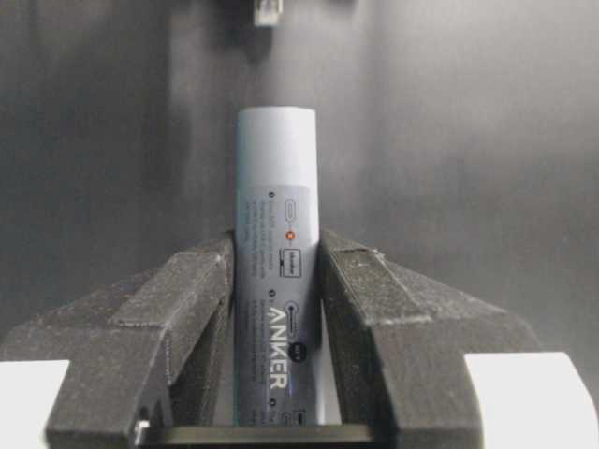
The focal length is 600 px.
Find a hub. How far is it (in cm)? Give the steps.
Position in the image: (276, 178)
Edges: (235, 266), (314, 266)
Span in the image = 314 - 235 = 79 px
Actual span ≈ 1.9 cm
Distance from the camera = focal length * actual span / span in the image = 600 * 1.9 / 79 = 14.4 cm
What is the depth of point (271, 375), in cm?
13.4
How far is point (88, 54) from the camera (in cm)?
26.5
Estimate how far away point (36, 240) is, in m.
0.264
